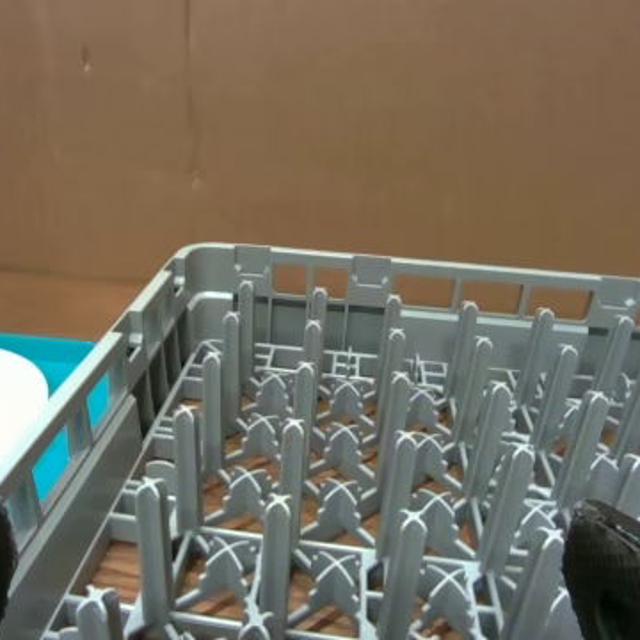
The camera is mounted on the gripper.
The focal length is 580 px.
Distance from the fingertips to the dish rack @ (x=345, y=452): 27.5 cm.
